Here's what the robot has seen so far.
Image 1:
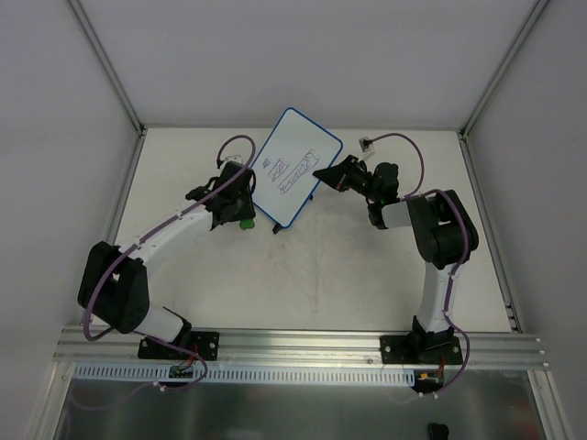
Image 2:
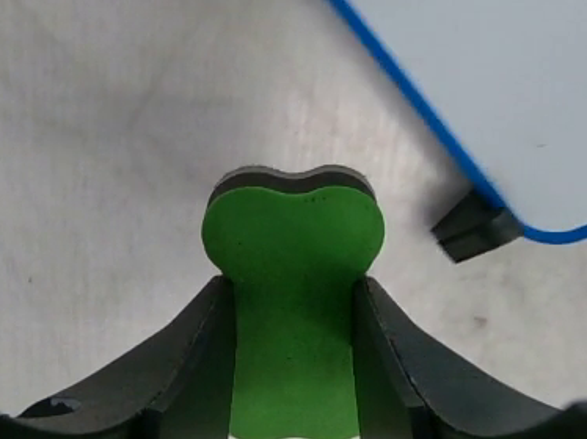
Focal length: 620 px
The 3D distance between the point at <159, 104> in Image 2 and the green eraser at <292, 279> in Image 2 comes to 4.8 inches.
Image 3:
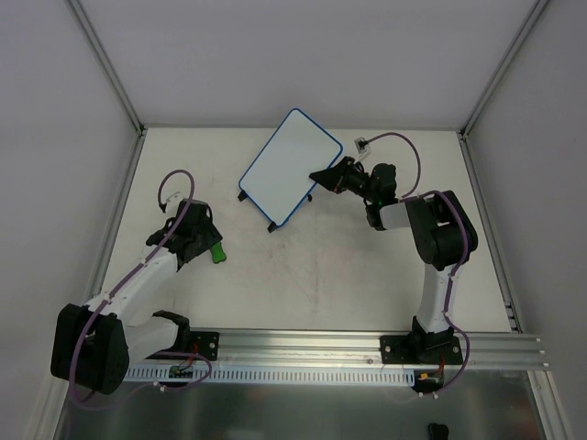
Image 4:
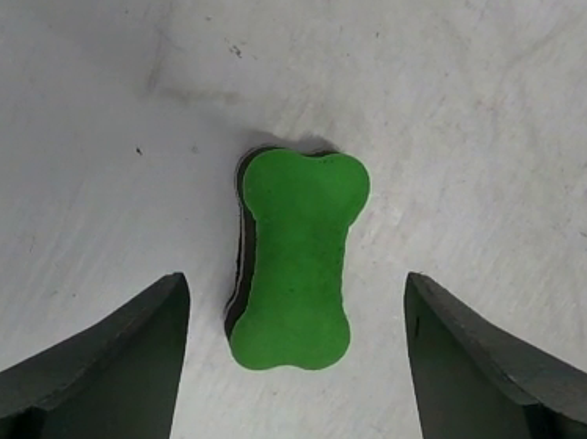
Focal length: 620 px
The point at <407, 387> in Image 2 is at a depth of 3.3 inches.
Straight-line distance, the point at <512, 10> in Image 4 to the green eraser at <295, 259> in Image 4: 4.4 inches.
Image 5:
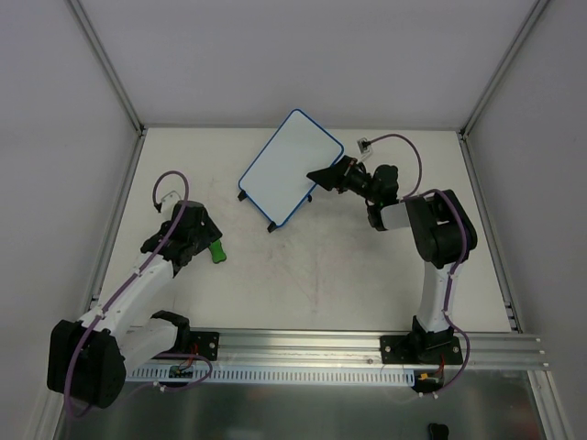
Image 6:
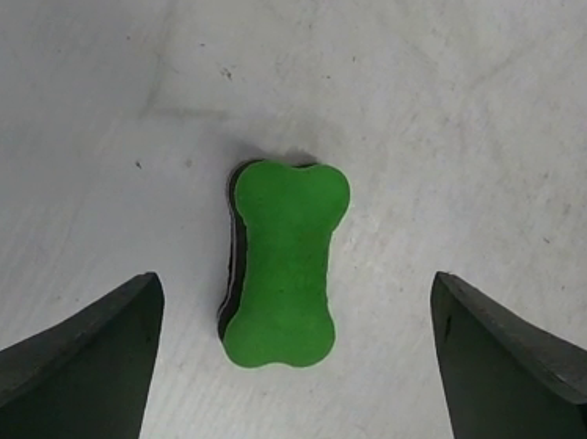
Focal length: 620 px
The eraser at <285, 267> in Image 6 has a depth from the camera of 8.2 inches.
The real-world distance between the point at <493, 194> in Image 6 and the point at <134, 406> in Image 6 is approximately 6.7 inches.
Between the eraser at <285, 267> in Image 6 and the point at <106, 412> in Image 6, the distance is 4.1 inches.
